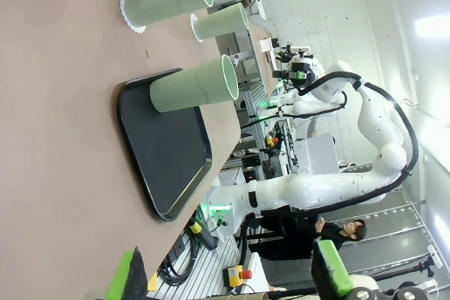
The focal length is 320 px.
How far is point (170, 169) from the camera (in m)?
0.619
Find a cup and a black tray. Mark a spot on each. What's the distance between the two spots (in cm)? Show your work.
Cup: at (206, 83), depth: about 55.3 cm
Black tray: at (168, 146), depth: about 63.3 cm
Gap across the image: about 13.8 cm
Depth gap = 63.3 - 55.3 = 8.0 cm
Total distance = sqrt(gap across the image^2 + depth gap^2) = sqrt(13.8^2 + 8.0^2) = 16.0 cm
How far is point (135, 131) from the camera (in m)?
0.528
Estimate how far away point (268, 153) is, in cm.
264.9
